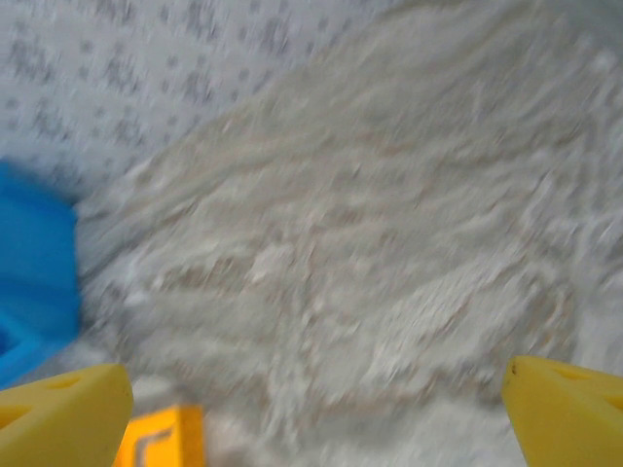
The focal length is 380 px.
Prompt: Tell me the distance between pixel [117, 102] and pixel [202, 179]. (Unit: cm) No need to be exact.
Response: I get 14 centimetres.

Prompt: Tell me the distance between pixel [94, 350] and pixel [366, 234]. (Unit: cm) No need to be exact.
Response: I get 34 centimetres.

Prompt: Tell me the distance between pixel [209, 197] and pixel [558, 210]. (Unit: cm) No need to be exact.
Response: I get 35 centimetres.

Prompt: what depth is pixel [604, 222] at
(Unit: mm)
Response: It's roughly 275 millimetres from the lens.

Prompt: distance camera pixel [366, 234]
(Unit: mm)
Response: It's roughly 349 millimetres from the lens.

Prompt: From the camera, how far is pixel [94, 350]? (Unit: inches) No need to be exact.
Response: The camera is 17 inches from pixel [94, 350].

